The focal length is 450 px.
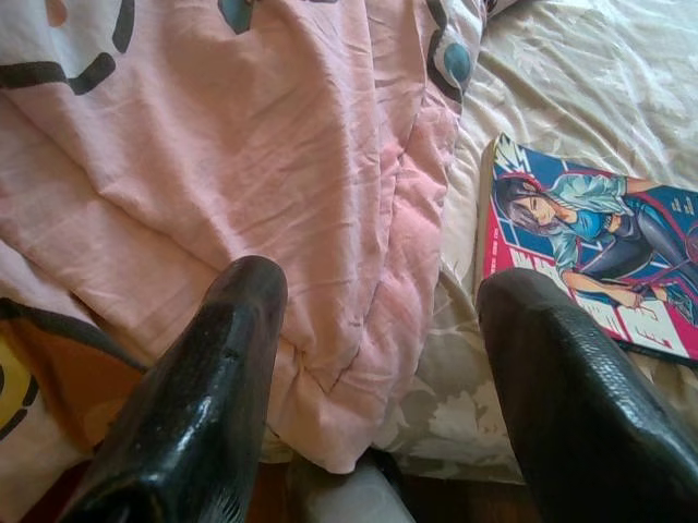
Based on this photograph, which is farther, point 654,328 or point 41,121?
point 654,328

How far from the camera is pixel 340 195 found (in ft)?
0.776

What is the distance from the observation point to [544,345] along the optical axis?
0.232 feet

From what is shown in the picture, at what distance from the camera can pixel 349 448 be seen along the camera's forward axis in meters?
0.244

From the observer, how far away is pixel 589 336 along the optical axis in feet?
0.216

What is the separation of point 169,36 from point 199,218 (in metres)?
0.113

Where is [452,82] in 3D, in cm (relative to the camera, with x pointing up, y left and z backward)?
(12.9, -7.3, -31.5)

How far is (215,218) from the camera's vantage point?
22.2cm

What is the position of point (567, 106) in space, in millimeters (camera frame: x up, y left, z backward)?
(136, -189, -381)

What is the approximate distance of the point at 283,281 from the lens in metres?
0.100

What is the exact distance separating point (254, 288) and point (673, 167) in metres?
0.426

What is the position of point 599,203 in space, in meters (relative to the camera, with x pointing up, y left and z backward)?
(0.044, -0.188, -0.330)

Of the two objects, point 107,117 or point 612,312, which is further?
point 612,312

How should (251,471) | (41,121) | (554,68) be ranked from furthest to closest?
(554,68), (41,121), (251,471)

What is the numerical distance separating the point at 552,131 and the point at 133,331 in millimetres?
343

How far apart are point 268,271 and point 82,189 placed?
165 millimetres

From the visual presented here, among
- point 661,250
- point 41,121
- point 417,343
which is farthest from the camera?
point 661,250

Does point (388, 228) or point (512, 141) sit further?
point (512, 141)

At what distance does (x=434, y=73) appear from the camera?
310 millimetres

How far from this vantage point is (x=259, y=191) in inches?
9.18

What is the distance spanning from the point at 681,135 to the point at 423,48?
0.880 ft

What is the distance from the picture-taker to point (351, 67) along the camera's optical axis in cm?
25.8

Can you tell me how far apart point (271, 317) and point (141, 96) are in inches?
7.84
